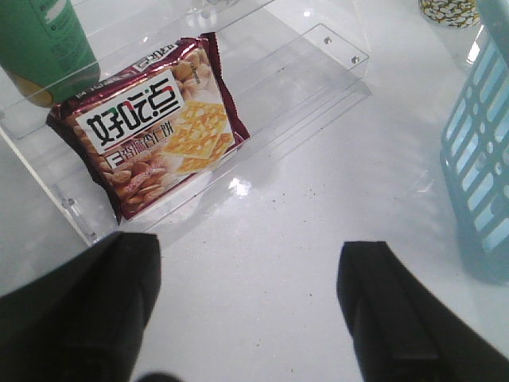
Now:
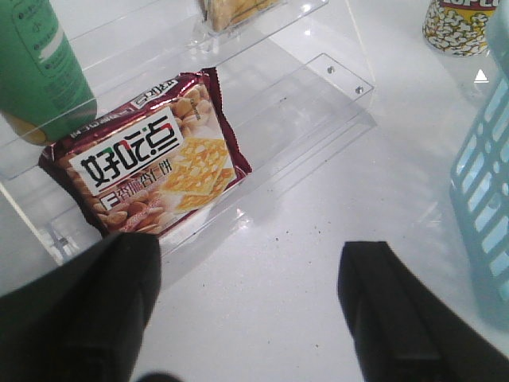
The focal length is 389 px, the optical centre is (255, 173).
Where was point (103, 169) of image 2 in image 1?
[108, 129]
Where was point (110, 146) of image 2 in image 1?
[115, 107]
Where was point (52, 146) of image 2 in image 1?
[58, 106]
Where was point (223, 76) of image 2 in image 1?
[222, 47]
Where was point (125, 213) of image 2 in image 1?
[129, 172]
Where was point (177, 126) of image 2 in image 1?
[178, 89]
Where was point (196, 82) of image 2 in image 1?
[195, 46]
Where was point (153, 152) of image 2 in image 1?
[155, 113]
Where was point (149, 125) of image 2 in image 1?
[151, 87]
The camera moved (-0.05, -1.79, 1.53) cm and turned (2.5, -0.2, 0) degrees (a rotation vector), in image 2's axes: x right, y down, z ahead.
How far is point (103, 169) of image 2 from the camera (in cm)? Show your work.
In image 1: (108, 129)
Lens distortion: small
Corrected for the turn = (108, 129) rotated by (-2.5, 0.2, 0) degrees = (110, 146)
Parallax in y = 146 - 169 = -23 px
Pixels from centre = 146 - 173 = -27 px
Depth = (focal length · move down - pixels from centre · move ahead) / parallax = (389 · (-1.79) - (-27) · 1.53) / (-23) = (-696.31 - (-41.31)) / (-23) = -655 / (-23) = 28.5 cm
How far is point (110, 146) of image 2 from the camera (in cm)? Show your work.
In image 1: (115, 107)
Lens distortion: small
Corrected for the turn = (115, 107) rotated by (-2.5, 0.2, 0) degrees = (117, 124)
Parallax in y = 124 - 146 = -22 px
Pixels from centre = 124 - 173 = -49 px
Depth = (focal length · move down - pixels from centre · move ahead) / parallax = (389 · (-1.79) - (-49) · 1.53) / (-22) = (-696.31 - (-74.97)) / (-22) = -621.34 / (-22) = 28.2 cm
